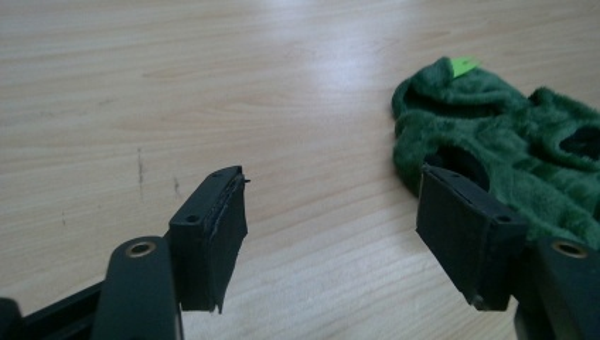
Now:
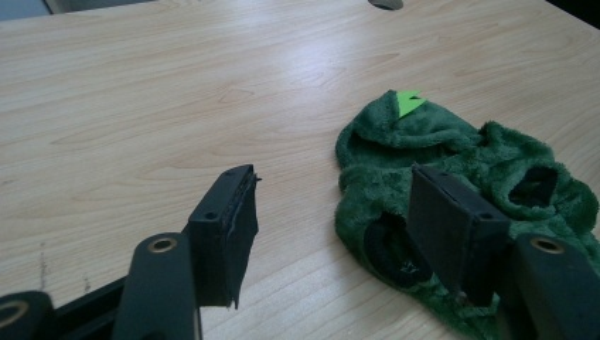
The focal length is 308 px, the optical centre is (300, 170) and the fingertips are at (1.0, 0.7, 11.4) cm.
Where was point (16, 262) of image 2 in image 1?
[119, 160]
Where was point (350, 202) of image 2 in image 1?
[408, 140]
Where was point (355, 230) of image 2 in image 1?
[413, 160]
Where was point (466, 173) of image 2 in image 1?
[516, 129]
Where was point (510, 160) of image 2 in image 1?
[559, 121]
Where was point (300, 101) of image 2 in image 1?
[358, 62]
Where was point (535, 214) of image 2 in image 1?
[585, 163]
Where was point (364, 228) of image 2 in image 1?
[422, 158]
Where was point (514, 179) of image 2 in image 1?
[565, 132]
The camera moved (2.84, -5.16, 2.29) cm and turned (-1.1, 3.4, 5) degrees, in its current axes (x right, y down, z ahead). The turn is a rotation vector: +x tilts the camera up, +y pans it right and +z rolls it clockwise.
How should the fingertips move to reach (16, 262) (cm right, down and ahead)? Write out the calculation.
Same point in image 1: (119, 160)
Lens distortion: small
Corrected for the turn = (119, 160) rotated by (1.1, -3.4, -5) degrees = (93, 171)
Disparity in y = 171 - 262 = -91 px
Pixels from centre = 171 - 170 = 1 px
Depth = (focal length · move down - pixels from centre · move ahead) / disparity = (308 · (-5.16) - 1 · 2.29) / (-91) = (-1589.28 - 2.29) / (-91) = -1591.57 / (-91) = 17.5 cm
Right of the camera ≈ -16.3 cm
Down from the camera ≈ 5.3 cm
From the fingertips = (right, down, depth) - fingertips = (-16.3, 5.3, 17.5) - (1.0, 0.7, 11.4) = (-17.3, 4.6, 6.1) cm
Is that point where the fingertips would close? no
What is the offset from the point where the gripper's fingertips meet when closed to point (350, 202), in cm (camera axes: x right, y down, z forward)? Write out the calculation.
Same point in image 1: (408, 140)
Lens distortion: small
Corrected for the turn = (408, 140) rotated by (1.1, -3.4, -5) degrees = (385, 126)
Disparity in y = 126 - 202 = -76 px
Pixels from centre = 126 - 170 = -44 px
Depth = (focal length · move down - pixels from centre · move ahead) / disparity = (308 · (-5.16) - (-44) · 2.29) / (-76) = (-1589.28 - (-100.76)) / (-76) = -1488.52 / (-76) = 19.6 cm
Right of the camera = (x - centre x) · depth / focal length = (350 - 300) · 19.6 / 308 = 3.2 cm
Down from the camera = (y - centre y) · depth / focal length = (202 - 170) · 19.6 / 308 = 2.0 cm
From the fingertips = (right, down, depth) - fingertips = (3.2, 2.0, 19.6) - (1.0, 0.7, 11.4) = (2.2, 1.3, 8.2) cm
Is that point where the fingertips would close? no
